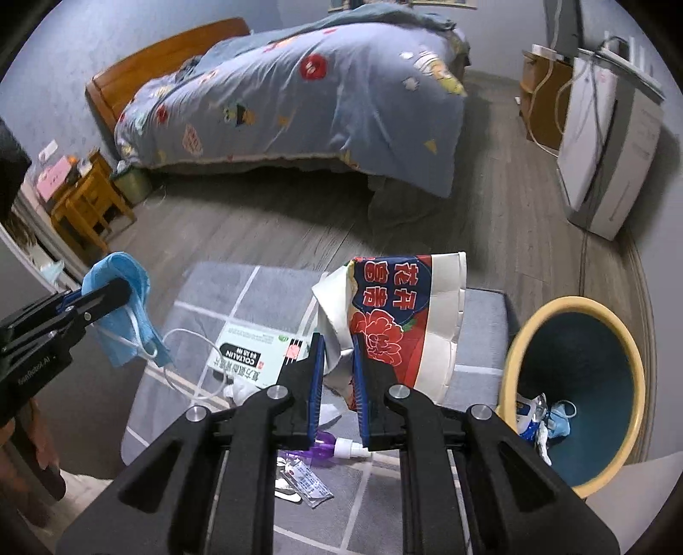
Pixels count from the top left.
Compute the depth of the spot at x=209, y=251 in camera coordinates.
82.0 centimeters
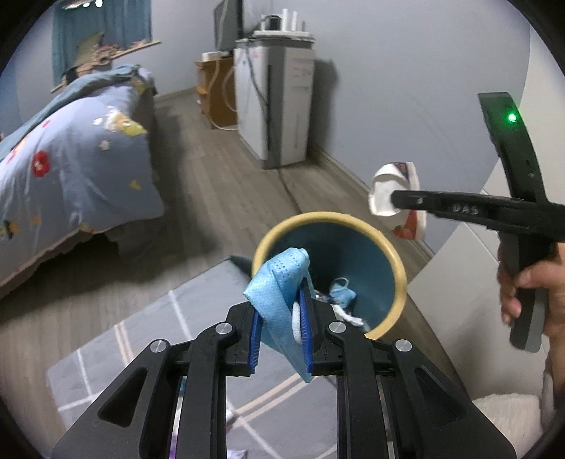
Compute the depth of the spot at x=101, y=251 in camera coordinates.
63.1 centimeters
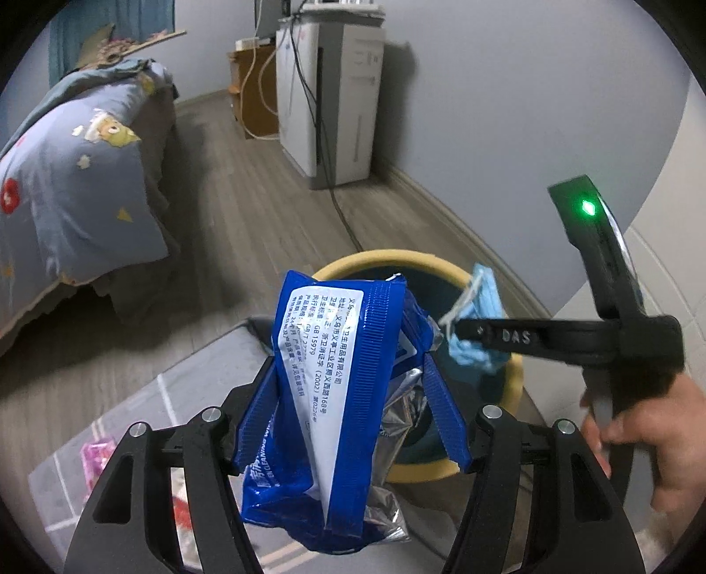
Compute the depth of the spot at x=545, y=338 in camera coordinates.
10.5 centimeters
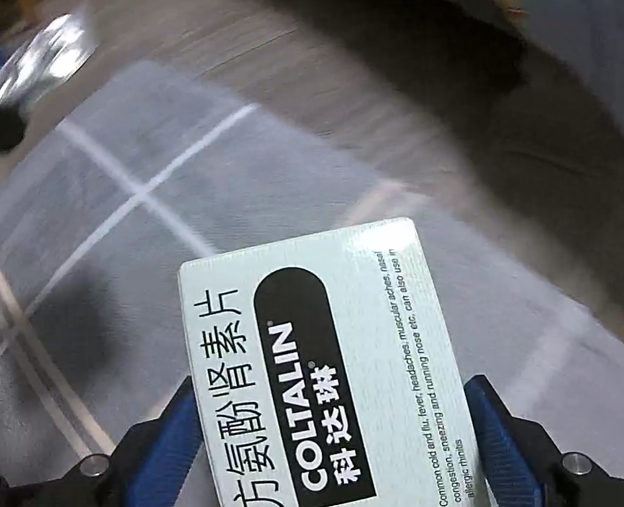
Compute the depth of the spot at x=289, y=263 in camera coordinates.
11.1 centimeters
